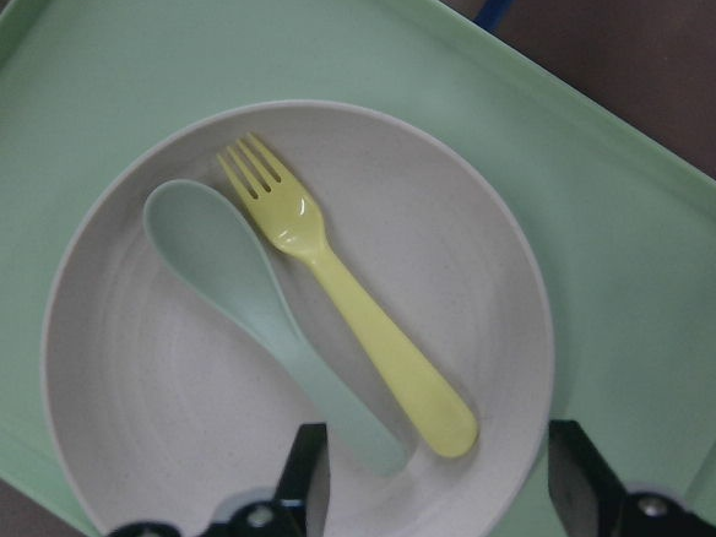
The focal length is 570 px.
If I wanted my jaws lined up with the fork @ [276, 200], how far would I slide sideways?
From here, 6.3 cm to the left.

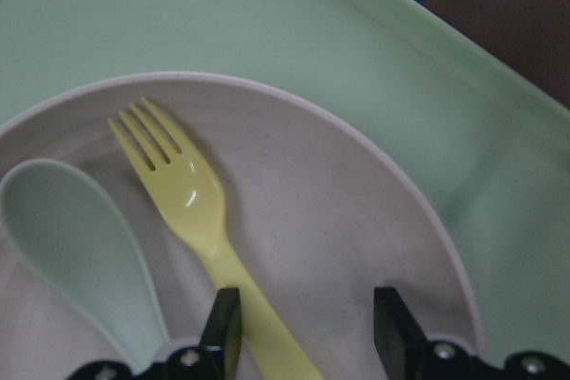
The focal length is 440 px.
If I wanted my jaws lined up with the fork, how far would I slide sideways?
From here, 4.6 cm to the left.

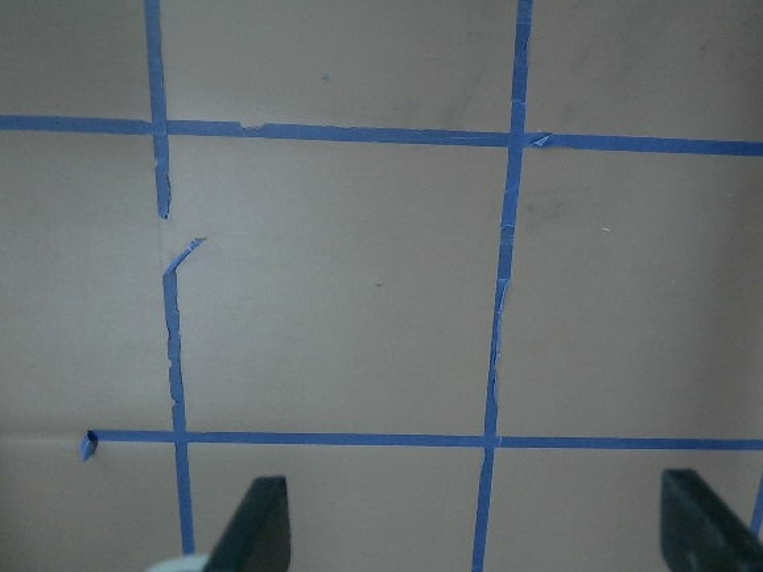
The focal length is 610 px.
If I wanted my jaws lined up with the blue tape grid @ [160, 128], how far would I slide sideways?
From here, 19.4 cm to the left.

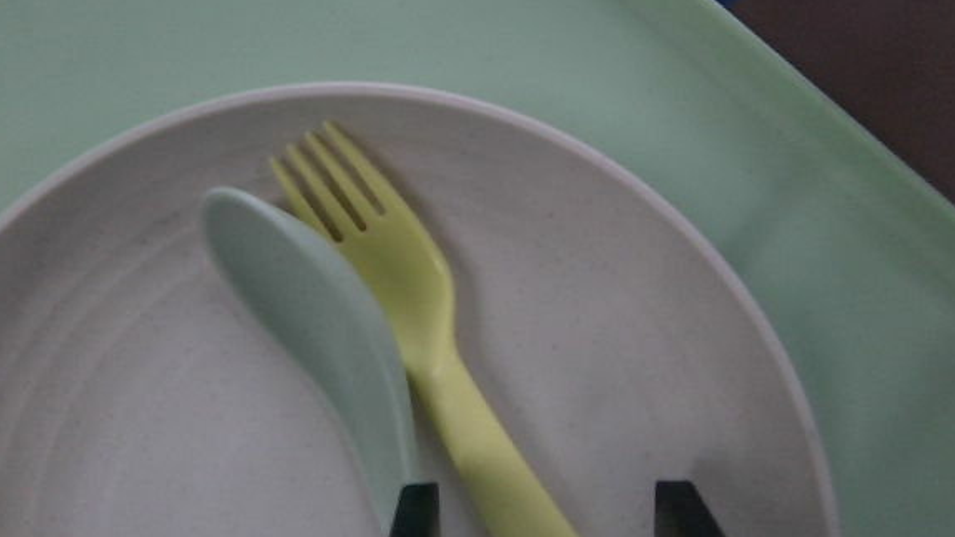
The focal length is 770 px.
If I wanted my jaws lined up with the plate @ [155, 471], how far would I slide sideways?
From here, 9.1 cm to the left.

